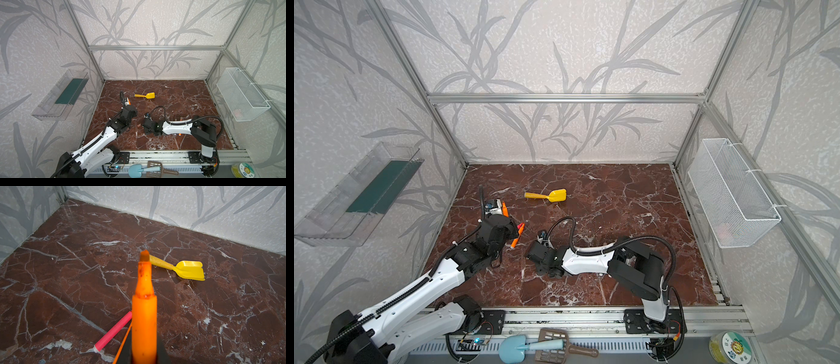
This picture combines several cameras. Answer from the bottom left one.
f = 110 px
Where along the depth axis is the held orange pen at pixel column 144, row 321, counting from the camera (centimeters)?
approx. 6.1 cm

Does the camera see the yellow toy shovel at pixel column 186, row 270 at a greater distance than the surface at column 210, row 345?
yes

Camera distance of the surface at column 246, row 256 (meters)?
approx. 0.468 m

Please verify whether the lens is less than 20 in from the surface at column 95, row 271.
yes

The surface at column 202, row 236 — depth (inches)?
approx. 19.2 in

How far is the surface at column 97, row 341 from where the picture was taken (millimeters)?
approx. 231 mm

